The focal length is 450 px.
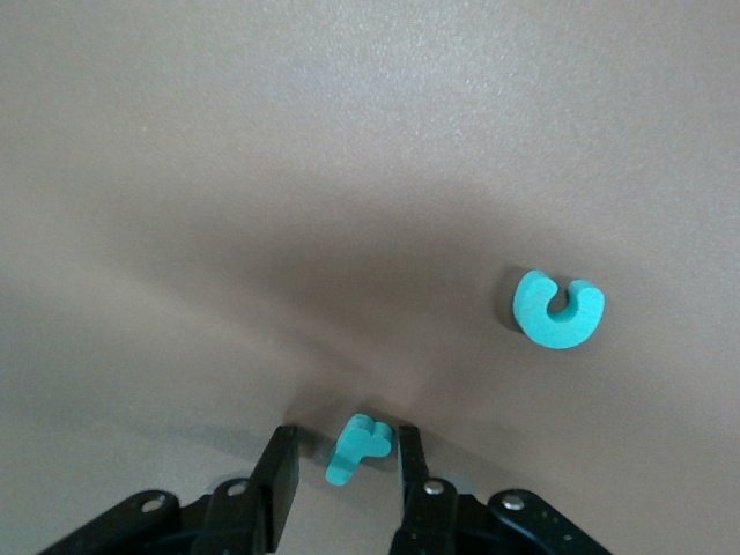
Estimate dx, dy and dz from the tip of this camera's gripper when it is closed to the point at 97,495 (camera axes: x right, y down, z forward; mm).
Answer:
(-94, 18, 4)

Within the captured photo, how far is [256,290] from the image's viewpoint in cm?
14.3

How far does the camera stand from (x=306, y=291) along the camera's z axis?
0.466 ft

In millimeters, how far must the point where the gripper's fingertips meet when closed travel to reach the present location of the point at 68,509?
110

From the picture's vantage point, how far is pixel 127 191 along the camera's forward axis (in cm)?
13.6

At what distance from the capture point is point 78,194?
0.451 ft

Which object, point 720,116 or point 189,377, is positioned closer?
point 720,116

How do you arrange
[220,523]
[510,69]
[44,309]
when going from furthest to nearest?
1. [44,309]
2. [510,69]
3. [220,523]

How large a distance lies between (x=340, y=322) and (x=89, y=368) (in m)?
0.090

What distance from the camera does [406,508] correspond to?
0.360 ft

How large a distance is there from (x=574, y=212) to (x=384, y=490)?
0.376ft

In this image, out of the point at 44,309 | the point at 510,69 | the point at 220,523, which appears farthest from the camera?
the point at 44,309

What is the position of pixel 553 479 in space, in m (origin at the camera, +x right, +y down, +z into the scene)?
(0.063, 0.069, 0.156)

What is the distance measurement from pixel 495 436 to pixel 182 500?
11.8 centimetres

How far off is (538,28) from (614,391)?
0.113 meters

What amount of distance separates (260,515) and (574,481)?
0.355ft

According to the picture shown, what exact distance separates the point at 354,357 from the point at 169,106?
0.094 meters

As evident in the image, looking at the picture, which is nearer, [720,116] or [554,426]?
[720,116]

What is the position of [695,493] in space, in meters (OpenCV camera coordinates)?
(0.112, 0.074, 0.155)

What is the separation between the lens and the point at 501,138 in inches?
5.01

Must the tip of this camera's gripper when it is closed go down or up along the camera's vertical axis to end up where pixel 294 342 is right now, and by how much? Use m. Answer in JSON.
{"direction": "up", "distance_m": 0.042}

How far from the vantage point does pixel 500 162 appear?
0.423ft

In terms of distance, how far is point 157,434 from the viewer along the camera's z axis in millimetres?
159

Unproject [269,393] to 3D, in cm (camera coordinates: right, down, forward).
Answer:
(-3.5, 3.8, 15.3)

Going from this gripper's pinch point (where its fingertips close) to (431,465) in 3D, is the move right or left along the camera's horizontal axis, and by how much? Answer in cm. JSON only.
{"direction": "right", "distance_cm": 3.1}

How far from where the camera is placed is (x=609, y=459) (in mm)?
153

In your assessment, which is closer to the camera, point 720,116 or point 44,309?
point 720,116
